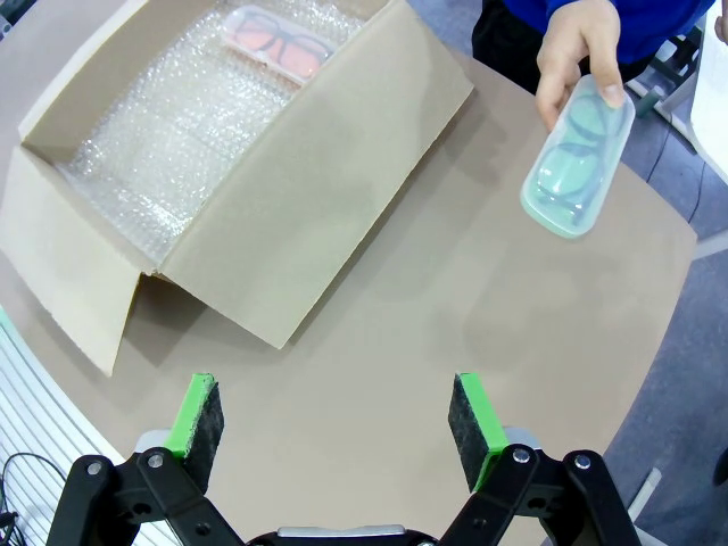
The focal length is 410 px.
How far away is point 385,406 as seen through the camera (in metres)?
0.364

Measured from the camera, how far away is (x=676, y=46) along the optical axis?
4.398 feet

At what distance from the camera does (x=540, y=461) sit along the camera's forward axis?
93 millimetres

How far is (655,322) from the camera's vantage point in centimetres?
37.5

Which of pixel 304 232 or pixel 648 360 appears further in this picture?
pixel 648 360

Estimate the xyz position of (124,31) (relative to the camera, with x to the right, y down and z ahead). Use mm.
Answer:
(-268, -278, 342)

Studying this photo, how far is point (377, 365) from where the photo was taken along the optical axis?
1.216 ft

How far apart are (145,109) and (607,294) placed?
0.558m

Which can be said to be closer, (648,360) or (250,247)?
(250,247)

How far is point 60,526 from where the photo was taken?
59 mm

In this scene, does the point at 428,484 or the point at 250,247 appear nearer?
the point at 250,247

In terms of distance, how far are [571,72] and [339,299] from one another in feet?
0.926

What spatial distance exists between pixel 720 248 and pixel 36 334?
1205mm

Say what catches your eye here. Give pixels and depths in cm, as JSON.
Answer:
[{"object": "mint-green case", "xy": [575, 163], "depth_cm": 24.7}]

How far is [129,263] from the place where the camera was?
281 mm

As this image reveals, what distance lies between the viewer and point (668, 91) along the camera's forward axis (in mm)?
1381

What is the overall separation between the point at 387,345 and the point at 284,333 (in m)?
0.094

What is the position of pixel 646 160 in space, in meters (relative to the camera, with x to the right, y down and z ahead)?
(1.153, -0.489, 1.356)
